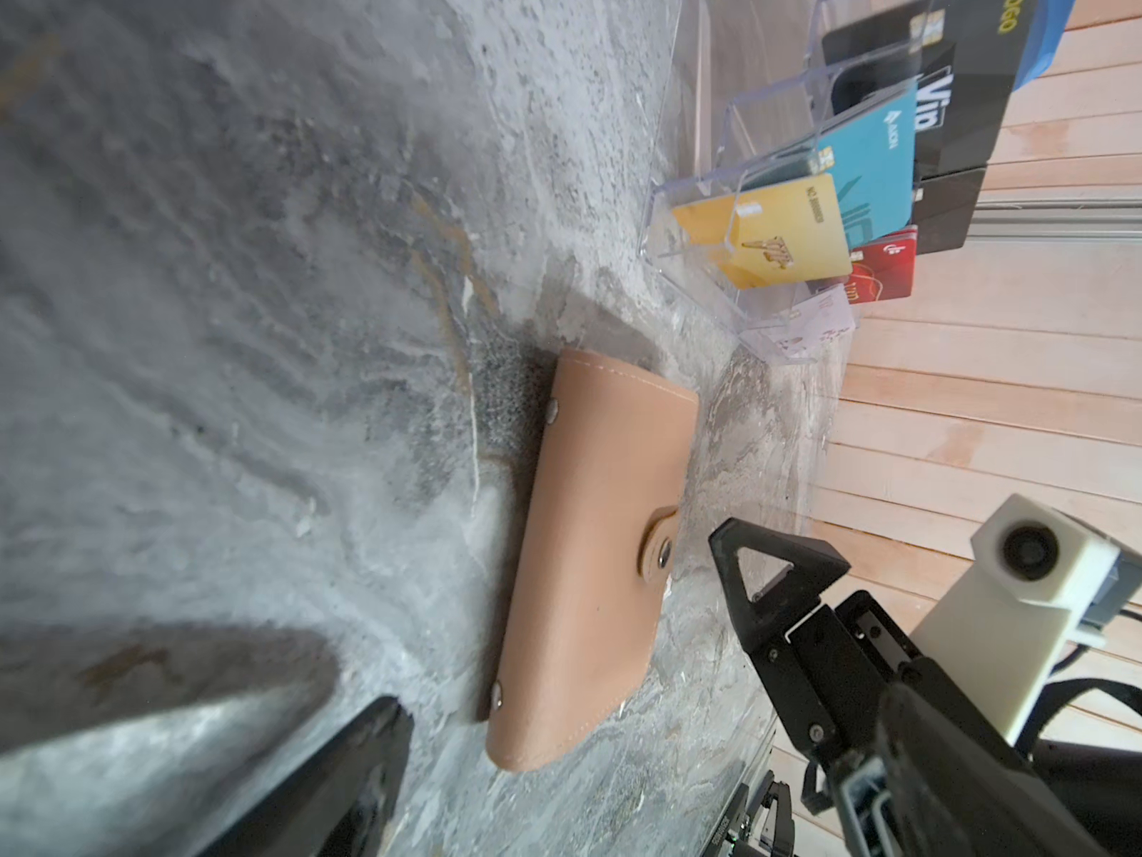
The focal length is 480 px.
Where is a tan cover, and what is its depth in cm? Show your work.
Location: (618, 435)
Edge pixels: (556, 758), (633, 366)
Apparent size = √((633 - 556)² + (758 - 366)²) = 399 px
Real size ≈ 10.5 cm
Distance = focal length × real size / apparent size = 480 × 10.5 / 399 = 12.6 cm
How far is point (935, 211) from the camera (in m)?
0.242
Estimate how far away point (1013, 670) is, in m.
0.184
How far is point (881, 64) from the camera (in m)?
0.143
